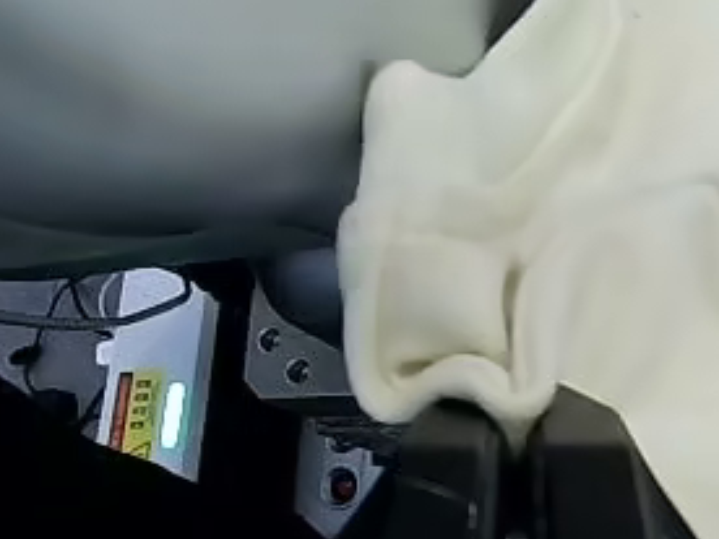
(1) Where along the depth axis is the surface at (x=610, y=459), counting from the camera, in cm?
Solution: 7.0 centimetres
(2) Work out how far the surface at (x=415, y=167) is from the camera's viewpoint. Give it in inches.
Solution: 4.0 inches
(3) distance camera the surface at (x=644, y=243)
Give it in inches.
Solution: 4.4 inches
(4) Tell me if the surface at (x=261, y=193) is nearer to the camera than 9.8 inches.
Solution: Yep
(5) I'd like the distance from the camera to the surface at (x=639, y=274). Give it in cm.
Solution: 11.0 centimetres
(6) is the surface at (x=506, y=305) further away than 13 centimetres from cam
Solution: Nope
